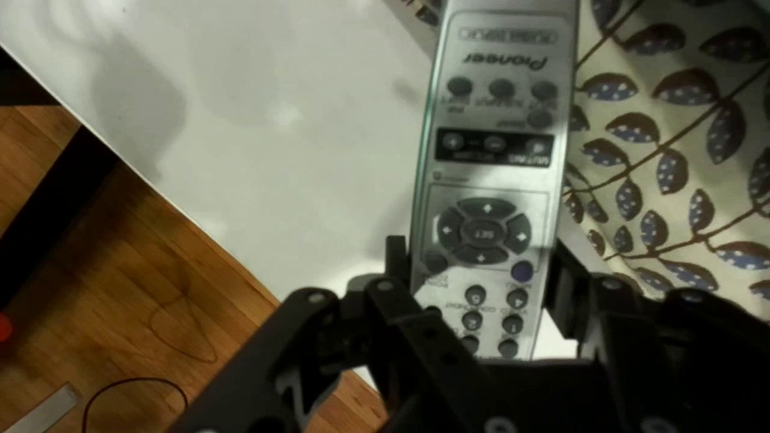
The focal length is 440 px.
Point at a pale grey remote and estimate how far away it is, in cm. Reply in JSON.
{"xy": [490, 166], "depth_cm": 14.0}
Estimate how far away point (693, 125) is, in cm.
16.1
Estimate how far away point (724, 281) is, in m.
0.178
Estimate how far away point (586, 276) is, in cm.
13.3
